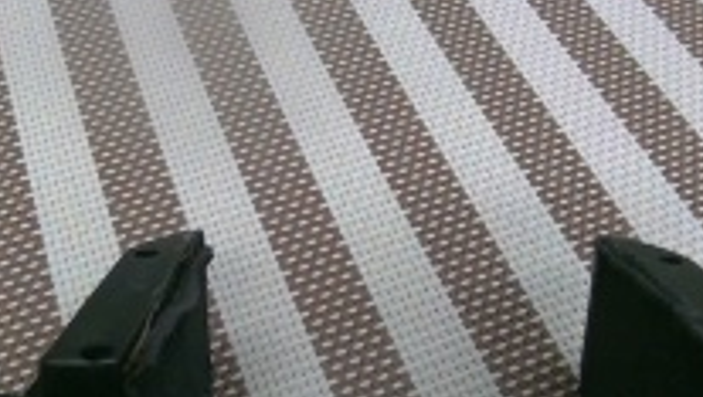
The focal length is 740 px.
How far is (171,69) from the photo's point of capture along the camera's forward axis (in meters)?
0.137

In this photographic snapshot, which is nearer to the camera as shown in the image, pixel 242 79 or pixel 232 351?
pixel 232 351

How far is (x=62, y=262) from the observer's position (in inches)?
4.51

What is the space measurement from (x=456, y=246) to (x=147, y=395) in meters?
0.065

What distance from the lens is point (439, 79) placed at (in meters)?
0.141

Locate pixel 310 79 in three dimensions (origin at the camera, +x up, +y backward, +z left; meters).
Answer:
(0.022, -0.139, 0.008)

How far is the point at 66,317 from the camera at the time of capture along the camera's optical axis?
109 mm

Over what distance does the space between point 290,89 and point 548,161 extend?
0.048 m

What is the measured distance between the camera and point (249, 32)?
0.146 metres

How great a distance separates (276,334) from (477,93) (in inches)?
2.38

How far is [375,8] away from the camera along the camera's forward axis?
0.151 meters

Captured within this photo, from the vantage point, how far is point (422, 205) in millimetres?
124

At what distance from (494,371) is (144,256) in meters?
0.053

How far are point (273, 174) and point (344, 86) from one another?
0.024m

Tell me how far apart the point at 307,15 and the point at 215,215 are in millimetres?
50

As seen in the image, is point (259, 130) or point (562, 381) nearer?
point (562, 381)

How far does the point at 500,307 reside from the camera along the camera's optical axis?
0.114 meters

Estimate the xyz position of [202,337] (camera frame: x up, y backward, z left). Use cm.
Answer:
(-1.7, -8.6, 1.8)

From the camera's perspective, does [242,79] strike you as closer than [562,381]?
No

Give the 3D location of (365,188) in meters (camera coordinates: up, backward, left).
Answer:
(0.002, -0.126, -0.002)

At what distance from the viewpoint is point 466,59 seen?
0.474ft
